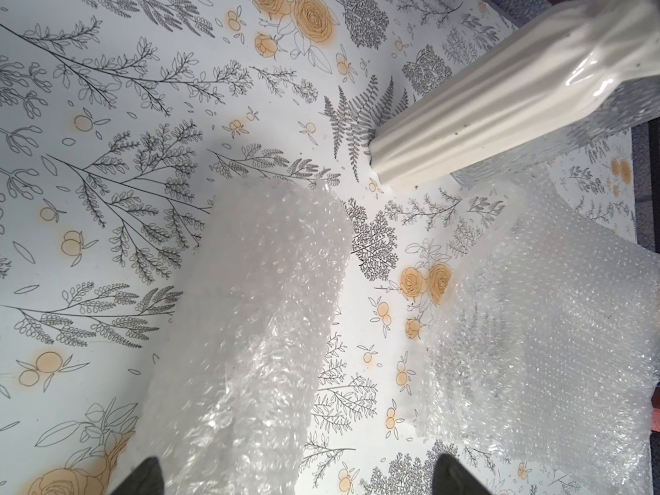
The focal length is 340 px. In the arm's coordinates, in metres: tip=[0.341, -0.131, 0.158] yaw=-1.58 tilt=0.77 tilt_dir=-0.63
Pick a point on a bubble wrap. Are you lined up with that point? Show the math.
Bubble wrap: at (227, 407)
Spot straight below the gripper: (222, 418)
Offset right in the image ≈ 0.002 m
Offset up in the image ≈ 0.004 m
Image right, in the arm's axes = (cos(yaw), sin(yaw)) = (cos(-1.58), sin(-1.58)) = (-0.009, -1.000)
Image up, in the arm's axes = (-sin(yaw), cos(yaw)) = (1.000, -0.009)
Move = offset right × image right + offset up × image up = 0.002 × (-0.009, -1.000) + 0.004 × (1.000, -0.009) = (0.004, -0.002) m
Target = tip + move = (0.341, -0.131) + (0.004, -0.002) = (0.345, -0.133) m
Length of the move = √(0.004² + (-0.002)²) = 0.004 m
Lined up (within 0.02 m)? 0.004 < 0.02, so yes
